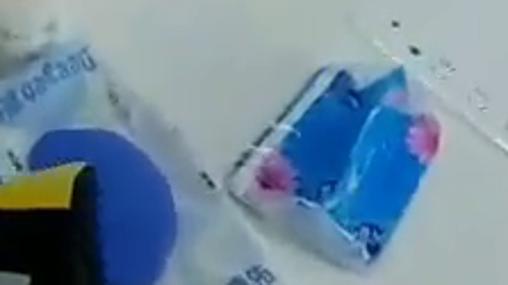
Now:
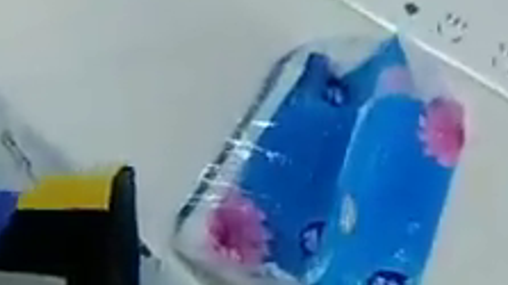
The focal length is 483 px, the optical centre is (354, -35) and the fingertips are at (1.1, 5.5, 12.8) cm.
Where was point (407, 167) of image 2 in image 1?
[395, 159]
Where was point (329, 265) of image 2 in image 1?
[338, 204]
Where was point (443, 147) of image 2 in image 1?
[422, 150]
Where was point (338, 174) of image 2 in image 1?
[350, 152]
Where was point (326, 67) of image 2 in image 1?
[348, 81]
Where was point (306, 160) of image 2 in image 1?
[327, 142]
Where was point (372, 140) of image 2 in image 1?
[375, 136]
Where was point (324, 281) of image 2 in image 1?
[335, 211]
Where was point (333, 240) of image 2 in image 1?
[341, 192]
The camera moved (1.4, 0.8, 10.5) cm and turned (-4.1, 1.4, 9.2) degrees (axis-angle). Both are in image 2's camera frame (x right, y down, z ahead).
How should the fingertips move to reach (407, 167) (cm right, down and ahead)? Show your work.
In image 1: (395, 159)
Lens distortion: large, but it mostly cancels out here
Corrected for the turn = (395, 159) rotated by (4.1, -1.4, -9.2) degrees = (409, 112)
Shift in y = 112 − 167 = -55 px
Pixels from centre = 112 − (-35) = 147 px
Depth = (focal length × move down − pixels from centre × move ahead) / shift = (483 × 0.8 − 147 × 10.5) / (-55) = (386.4 − 1543.5) / (-55) = -1157.1 / (-55) = 21.0 cm
Right of the camera ≈ 2.4 cm
Down from the camera ≈ 9.4 cm
Offset = (right, down, depth) − fingertips = (2.4, 9.4, 21.0) − (1.1, 5.5, 12.8) = (1.3, 3.9, 8.2) cm
Would closing now pinch that exact spot? no
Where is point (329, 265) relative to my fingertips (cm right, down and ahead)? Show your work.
In image 1: (338, 204)
Lens distortion: too large to triangulate
Depth ≈ 15.3 cm
Right of the camera ≈ -0.9 cm
Down from the camera ≈ 11.1 cm
Offset = (right, down, depth) − fingertips = (-0.9, 11.1, 15.3) − (1.1, 5.5, 12.8) = (-2.0, 5.6, 2.5) cm
Would closing now pinch that exact spot? no
